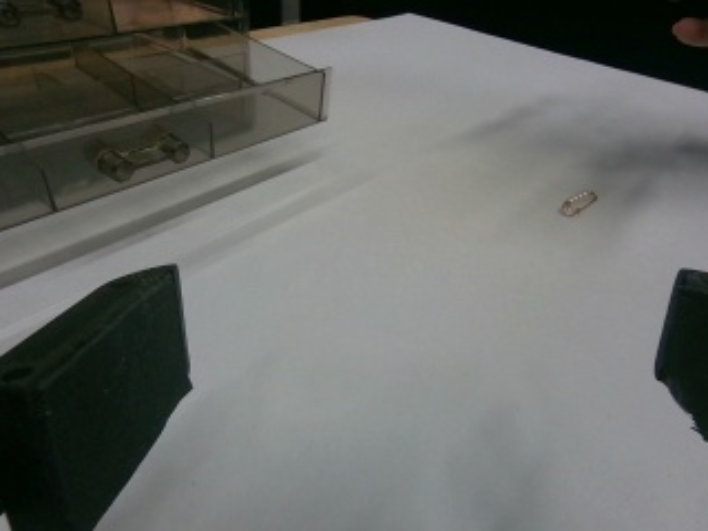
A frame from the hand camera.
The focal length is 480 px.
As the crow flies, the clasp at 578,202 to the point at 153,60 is 10 inches.
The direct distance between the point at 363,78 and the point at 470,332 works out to 13 inches.
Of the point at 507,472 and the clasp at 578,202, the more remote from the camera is the clasp at 578,202.
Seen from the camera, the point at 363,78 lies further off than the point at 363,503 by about 12 inches.
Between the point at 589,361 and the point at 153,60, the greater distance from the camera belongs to the point at 153,60.
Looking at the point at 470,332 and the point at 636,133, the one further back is the point at 636,133.
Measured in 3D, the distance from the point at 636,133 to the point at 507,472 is 14 inches.
